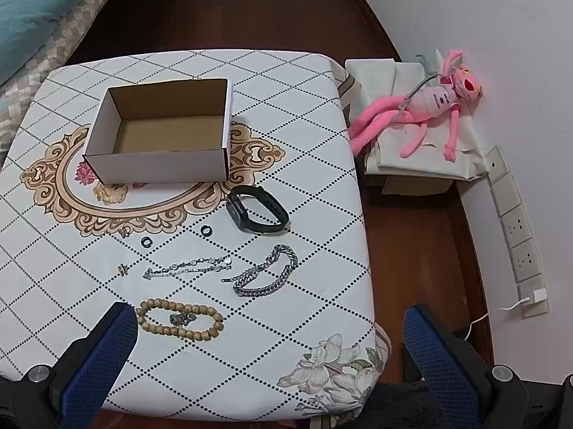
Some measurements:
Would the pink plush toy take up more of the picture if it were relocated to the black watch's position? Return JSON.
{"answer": "yes"}
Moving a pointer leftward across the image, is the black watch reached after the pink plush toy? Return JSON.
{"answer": "yes"}
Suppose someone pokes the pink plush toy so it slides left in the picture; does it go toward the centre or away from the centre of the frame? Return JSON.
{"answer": "toward the centre"}
